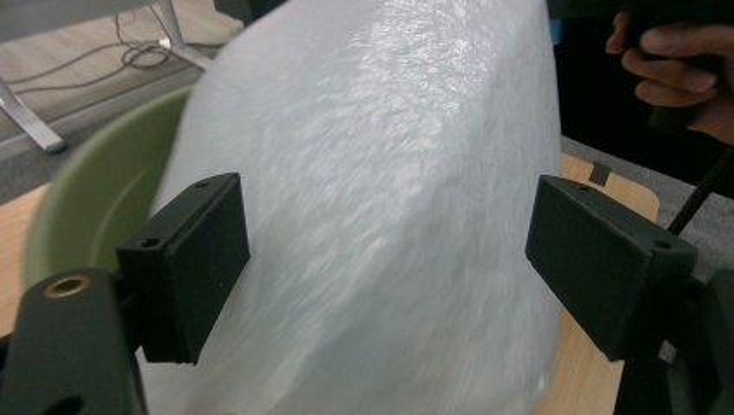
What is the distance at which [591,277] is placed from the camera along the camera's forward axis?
0.085 metres

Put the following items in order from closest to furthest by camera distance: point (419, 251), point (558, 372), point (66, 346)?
point (66, 346) < point (419, 251) < point (558, 372)

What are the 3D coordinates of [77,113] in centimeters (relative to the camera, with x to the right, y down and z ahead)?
(-119.9, -39.1, 154.1)

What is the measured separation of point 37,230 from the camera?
15.0 cm

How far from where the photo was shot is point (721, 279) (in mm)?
67

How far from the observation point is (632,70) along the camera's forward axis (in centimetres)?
24.9

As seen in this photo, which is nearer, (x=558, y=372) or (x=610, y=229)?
(x=610, y=229)

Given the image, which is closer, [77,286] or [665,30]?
[77,286]

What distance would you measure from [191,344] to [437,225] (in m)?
0.085

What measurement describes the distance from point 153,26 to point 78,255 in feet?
7.899

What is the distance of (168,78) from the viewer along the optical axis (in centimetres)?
176.0

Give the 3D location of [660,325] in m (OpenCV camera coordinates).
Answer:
(0.059, 0.024, 0.075)

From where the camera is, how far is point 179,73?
1.796 metres

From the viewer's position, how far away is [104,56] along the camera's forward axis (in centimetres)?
186.0

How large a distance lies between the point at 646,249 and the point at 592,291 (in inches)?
0.69

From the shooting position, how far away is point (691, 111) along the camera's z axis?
249 mm

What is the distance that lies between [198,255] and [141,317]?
0.59 inches
